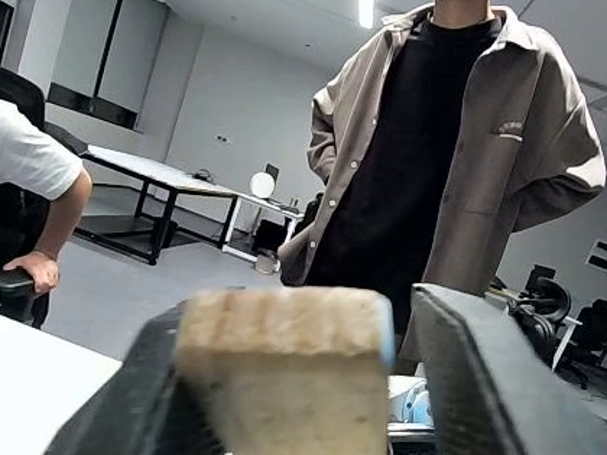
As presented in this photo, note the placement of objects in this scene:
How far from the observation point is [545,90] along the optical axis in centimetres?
87.4

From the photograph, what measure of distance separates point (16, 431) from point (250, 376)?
532 millimetres

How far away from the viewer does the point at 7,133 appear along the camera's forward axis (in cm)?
109.6

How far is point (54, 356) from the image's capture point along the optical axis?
61.9 centimetres

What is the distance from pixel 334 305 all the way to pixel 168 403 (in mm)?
28

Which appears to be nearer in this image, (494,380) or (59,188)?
(494,380)

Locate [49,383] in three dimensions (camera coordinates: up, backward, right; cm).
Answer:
(-20.0, -55.5, -32.4)

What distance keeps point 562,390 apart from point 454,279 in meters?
0.880

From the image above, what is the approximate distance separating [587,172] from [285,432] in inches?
38.92

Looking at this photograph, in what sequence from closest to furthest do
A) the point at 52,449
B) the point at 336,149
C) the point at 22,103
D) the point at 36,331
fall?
the point at 52,449
the point at 36,331
the point at 336,149
the point at 22,103

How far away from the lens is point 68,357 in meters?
0.626

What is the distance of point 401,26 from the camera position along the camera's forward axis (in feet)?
3.261

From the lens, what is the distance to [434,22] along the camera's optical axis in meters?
0.961

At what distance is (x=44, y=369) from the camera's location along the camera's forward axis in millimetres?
580

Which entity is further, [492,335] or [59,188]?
[59,188]

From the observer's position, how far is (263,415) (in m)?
0.069

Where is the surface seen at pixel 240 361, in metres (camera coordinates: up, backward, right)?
(-0.020, -0.062, -0.009)

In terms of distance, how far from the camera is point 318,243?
1.007m

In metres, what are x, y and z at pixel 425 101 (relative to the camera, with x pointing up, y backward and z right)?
(0.261, -0.941, 0.257)

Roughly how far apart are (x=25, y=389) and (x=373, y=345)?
2.006 ft

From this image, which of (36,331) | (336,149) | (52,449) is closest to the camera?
(52,449)

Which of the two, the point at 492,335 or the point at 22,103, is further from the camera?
the point at 22,103

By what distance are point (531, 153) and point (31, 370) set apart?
0.929m
